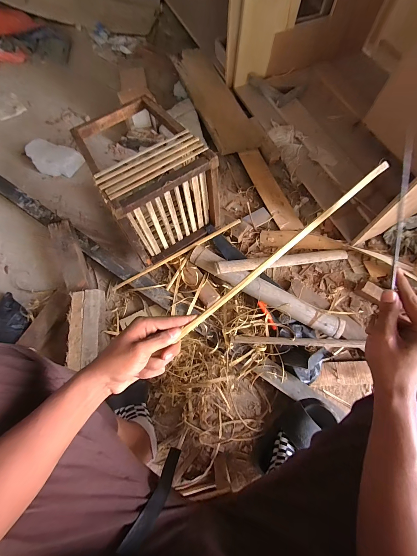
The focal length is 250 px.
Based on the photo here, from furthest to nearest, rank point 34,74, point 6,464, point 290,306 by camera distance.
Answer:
point 34,74, point 290,306, point 6,464

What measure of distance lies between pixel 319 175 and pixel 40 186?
3.736 feet

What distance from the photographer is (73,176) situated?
105.8 centimetres

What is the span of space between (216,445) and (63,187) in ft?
3.597

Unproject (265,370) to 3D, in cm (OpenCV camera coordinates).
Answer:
(16.0, 26.2, 70.9)

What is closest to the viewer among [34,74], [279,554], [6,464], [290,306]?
[6,464]

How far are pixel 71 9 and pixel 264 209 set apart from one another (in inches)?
66.57

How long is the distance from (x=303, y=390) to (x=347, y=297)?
1.157ft

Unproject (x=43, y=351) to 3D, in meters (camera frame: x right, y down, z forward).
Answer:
(-0.512, 0.229, 0.780)

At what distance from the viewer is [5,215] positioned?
98.4cm

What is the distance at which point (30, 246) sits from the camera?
3.087 feet

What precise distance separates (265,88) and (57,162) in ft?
3.156

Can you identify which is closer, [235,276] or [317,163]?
[235,276]

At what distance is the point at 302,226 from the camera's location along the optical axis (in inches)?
37.08

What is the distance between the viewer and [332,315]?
765 mm

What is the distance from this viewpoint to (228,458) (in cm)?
67.5

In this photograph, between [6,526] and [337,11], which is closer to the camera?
[6,526]

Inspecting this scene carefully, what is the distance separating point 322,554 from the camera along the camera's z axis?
35.0cm

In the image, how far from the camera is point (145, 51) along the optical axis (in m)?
1.335

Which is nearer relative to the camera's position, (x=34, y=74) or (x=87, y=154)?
(x=87, y=154)

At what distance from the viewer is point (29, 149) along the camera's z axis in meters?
1.021

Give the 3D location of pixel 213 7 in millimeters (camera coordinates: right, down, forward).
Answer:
(31, -1536, 1430)

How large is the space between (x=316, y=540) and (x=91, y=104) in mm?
1705
